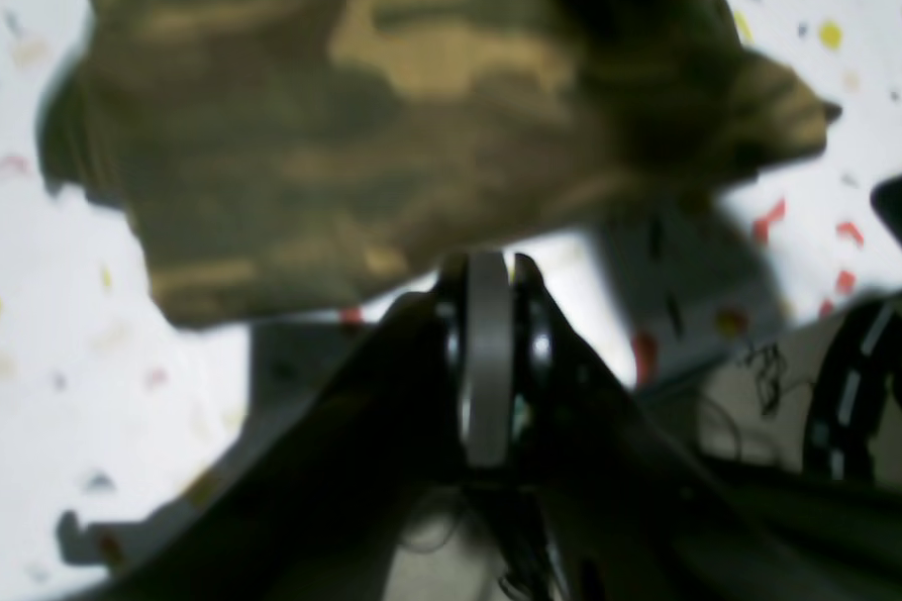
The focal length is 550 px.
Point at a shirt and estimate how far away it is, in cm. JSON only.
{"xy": [395, 115], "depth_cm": 19.6}
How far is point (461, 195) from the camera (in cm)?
19.1
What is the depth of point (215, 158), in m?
0.186
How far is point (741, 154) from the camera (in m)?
0.198
